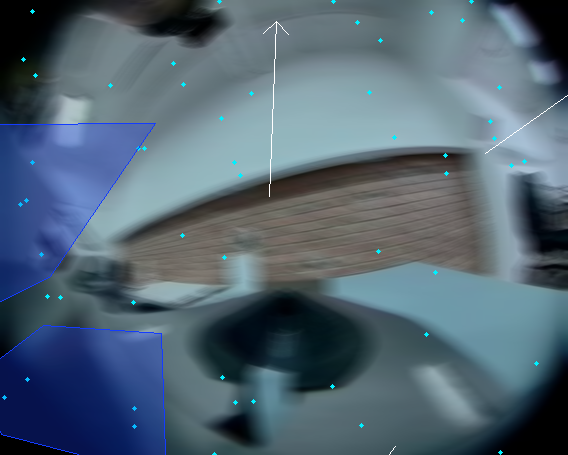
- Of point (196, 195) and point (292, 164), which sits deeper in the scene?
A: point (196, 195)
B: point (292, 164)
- A
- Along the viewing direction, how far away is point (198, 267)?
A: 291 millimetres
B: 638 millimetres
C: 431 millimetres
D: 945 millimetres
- D
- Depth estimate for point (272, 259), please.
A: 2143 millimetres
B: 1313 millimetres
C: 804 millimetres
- C
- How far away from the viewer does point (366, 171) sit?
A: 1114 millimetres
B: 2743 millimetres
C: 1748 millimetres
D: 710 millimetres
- D
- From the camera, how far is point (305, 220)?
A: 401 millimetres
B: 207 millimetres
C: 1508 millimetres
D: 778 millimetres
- D
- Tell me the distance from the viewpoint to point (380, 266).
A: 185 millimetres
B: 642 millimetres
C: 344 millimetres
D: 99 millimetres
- B
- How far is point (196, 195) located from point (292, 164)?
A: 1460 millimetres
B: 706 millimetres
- B
